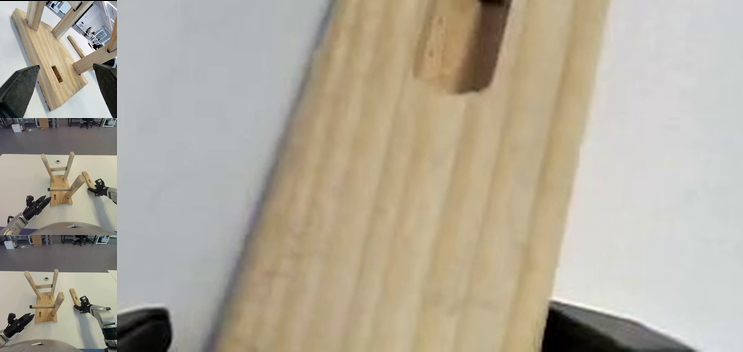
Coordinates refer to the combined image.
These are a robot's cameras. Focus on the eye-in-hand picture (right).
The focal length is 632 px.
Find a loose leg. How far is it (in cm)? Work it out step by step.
Pixel: (432, 178)
Endpoints: (273, 178), (562, 237)
Apparent size = √((562 − 273)² + (237 − 178)²) = 295 px
Actual size ≈ 4.3 cm
Distance from the camera = focal length × actual size / apparent size = 632 × 4.3 / 295 = 9.2 cm
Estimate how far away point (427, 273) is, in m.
0.09
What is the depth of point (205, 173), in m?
0.12
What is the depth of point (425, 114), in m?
0.09
